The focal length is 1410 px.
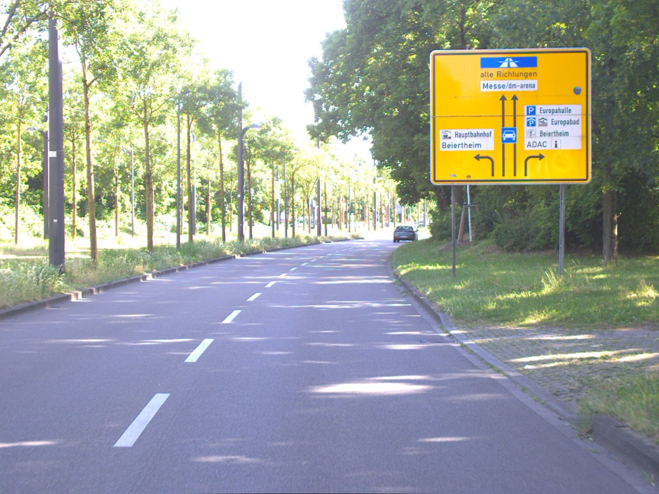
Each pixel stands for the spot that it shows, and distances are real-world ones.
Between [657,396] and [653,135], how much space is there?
28415 mm

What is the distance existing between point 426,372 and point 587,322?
20.1ft

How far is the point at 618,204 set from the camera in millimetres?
36389

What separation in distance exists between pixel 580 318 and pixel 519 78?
1146 centimetres

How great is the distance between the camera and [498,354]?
55.4 feet

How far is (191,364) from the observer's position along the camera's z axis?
49.9ft

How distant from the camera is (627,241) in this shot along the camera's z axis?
3634cm

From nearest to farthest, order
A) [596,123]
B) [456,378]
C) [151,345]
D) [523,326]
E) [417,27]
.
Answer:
[456,378], [151,345], [523,326], [596,123], [417,27]

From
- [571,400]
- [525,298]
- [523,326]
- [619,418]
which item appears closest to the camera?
[619,418]

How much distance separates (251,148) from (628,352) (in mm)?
59351

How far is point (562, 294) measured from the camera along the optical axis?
2401 cm

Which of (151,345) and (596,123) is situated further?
(596,123)

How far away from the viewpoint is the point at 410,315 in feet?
76.8

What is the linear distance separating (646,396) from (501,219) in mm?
34174

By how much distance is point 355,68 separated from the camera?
6496 centimetres

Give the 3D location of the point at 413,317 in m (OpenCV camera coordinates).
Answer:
(1.37, 1.14, 23.10)

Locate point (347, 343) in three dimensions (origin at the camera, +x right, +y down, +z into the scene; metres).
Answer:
(0.23, 1.23, 18.28)

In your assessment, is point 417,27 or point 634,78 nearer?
point 634,78

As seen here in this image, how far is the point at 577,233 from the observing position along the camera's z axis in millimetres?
40902

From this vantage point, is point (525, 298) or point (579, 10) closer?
point (525, 298)

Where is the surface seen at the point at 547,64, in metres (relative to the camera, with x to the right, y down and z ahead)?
(4.79, -4.00, 31.16)

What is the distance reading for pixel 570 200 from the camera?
1590 inches

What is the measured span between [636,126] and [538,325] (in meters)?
20.3
